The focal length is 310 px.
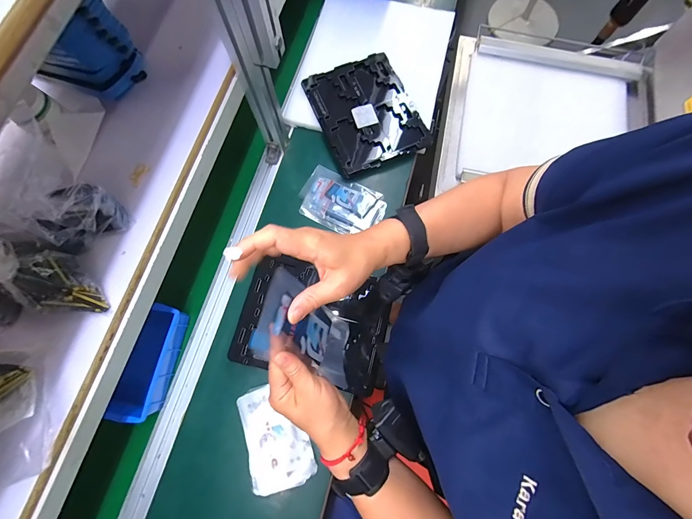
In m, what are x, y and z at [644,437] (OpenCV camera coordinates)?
(0.163, 0.097, 0.171)

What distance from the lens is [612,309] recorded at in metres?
0.190

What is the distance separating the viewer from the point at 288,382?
32.7 centimetres

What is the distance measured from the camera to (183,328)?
2.002 ft

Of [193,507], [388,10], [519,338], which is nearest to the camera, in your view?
[519,338]

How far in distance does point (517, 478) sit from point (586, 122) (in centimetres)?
104.9

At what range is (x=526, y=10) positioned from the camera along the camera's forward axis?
71.07 inches

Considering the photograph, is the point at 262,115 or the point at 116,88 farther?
the point at 262,115

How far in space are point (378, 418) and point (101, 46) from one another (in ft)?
2.018

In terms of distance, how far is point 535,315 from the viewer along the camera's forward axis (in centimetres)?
22.8

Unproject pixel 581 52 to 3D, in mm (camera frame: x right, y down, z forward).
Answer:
(607, -533, 807)

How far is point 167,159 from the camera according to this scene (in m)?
0.554

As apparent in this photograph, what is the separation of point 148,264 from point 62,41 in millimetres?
312

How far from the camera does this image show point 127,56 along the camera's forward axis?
467mm

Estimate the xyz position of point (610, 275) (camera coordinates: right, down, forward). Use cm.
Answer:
(16.7, 1.0, 19.8)

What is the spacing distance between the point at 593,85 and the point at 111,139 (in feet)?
3.587

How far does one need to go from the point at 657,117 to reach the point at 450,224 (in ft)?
2.984

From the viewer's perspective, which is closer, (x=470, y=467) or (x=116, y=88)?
(x=470, y=467)

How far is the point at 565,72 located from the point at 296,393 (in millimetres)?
989

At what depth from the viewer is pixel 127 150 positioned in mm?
507

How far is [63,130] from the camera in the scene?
0.435 m

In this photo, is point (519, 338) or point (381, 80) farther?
point (381, 80)

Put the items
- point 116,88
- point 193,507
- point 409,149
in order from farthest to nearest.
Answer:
point 409,149 → point 193,507 → point 116,88
